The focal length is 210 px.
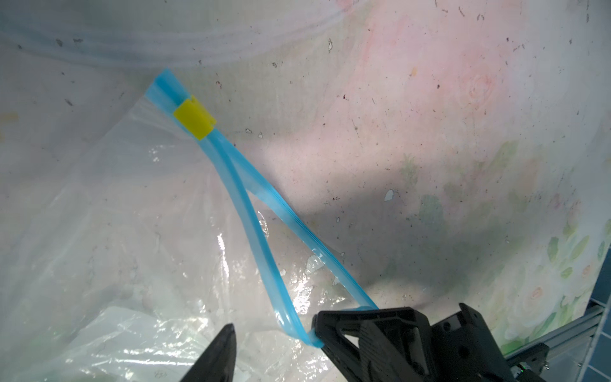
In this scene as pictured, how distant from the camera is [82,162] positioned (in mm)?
135

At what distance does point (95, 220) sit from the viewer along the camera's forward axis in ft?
0.474

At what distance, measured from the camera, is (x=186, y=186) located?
0.514 ft

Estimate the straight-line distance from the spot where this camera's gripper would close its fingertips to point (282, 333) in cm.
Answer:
14.0

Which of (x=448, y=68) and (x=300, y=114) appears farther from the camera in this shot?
(x=448, y=68)

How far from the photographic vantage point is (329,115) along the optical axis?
0.583 ft

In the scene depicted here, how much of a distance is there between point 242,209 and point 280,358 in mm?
156

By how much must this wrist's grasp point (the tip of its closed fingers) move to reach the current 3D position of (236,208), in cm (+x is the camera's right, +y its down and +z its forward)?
(-4.9, -5.0, 7.8)

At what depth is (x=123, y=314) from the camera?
0.542ft

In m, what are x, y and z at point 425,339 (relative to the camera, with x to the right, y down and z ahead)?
(0.091, 0.086, 0.150)

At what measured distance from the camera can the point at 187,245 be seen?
0.167 m

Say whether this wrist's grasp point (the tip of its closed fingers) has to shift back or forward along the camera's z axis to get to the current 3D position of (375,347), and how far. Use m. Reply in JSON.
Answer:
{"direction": "back", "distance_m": 0.018}

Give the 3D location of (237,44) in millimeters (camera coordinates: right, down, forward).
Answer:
(-41, -104, 145)

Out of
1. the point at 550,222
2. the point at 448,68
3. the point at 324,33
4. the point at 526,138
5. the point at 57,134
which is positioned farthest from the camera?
the point at 550,222

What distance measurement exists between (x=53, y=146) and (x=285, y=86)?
15.0cm

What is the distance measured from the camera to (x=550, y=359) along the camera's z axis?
0.414 m

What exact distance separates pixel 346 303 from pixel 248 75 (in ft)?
0.728

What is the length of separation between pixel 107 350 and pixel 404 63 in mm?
331

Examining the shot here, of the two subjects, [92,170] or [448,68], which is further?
[448,68]

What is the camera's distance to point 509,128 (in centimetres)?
24.8

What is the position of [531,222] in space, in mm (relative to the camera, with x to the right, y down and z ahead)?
(338, 18, 308)

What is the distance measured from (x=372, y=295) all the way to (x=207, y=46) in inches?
10.30

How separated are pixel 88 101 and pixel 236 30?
0.328 ft

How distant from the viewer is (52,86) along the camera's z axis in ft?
0.402

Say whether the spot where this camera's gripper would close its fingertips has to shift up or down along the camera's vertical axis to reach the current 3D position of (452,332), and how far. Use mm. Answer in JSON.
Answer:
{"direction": "down", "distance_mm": 29}

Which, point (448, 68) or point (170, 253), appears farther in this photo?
point (448, 68)

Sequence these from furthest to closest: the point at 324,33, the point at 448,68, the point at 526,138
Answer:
the point at 526,138 > the point at 448,68 > the point at 324,33
